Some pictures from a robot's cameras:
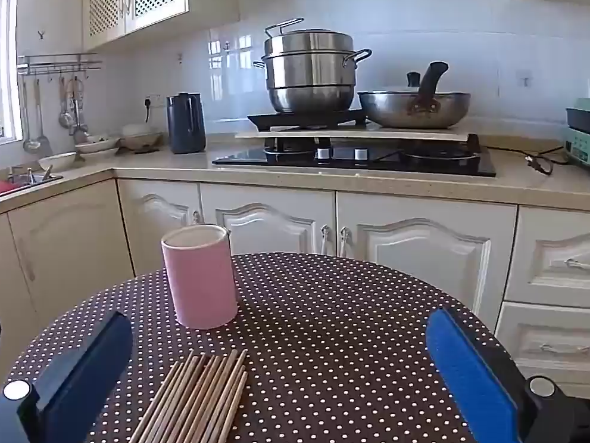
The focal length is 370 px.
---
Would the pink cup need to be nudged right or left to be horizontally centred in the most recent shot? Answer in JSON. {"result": "right"}
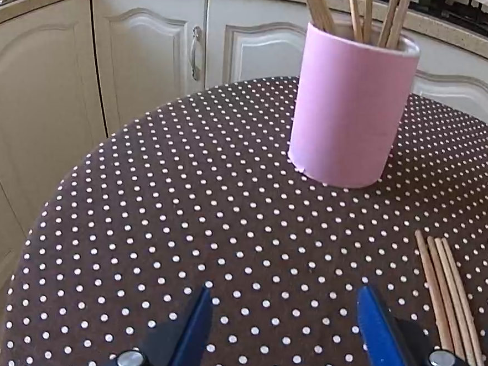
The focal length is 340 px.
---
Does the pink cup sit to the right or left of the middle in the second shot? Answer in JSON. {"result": "right"}
